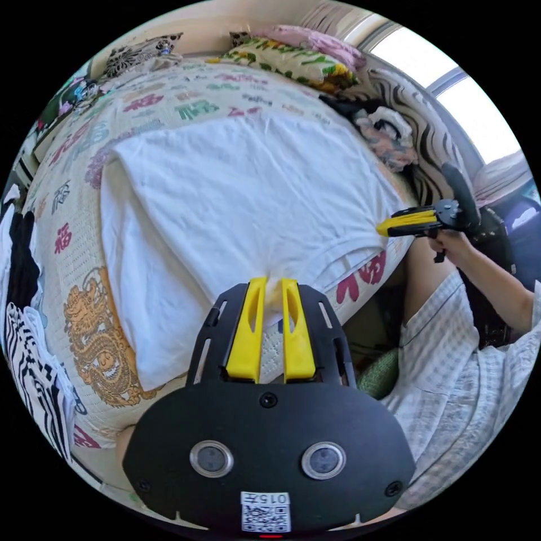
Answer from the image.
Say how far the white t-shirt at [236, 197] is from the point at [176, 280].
Roughly 15.2 cm.
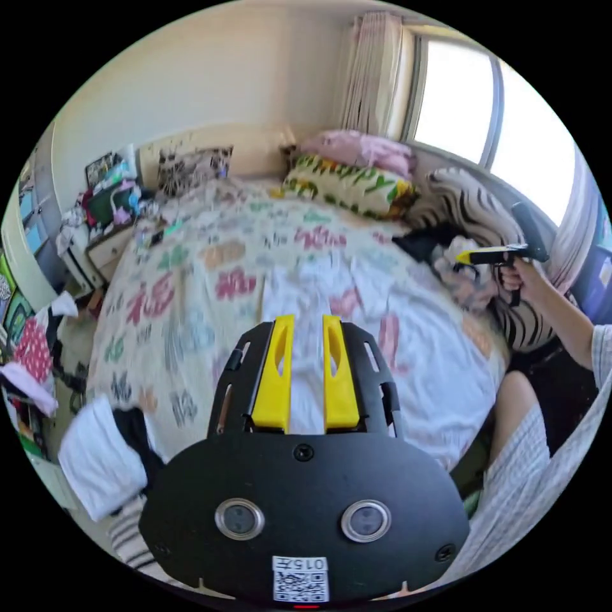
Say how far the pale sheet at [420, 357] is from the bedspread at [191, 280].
Roughly 78.8 cm.
